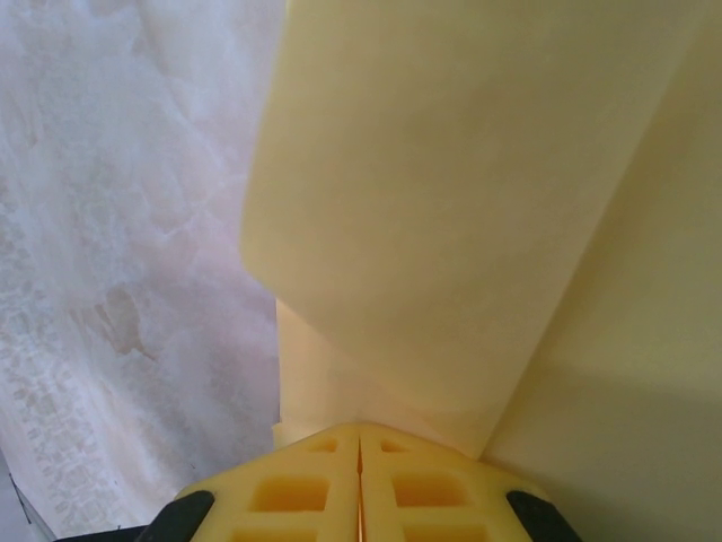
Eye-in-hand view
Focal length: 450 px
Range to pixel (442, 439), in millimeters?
Roughly 78mm.
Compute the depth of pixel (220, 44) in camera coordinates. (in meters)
Roughly 0.085m.
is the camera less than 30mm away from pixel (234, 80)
No.
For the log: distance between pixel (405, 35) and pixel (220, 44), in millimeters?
Roughly 43mm.
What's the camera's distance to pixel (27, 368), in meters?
Roughly 0.294m.
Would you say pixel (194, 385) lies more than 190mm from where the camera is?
No.
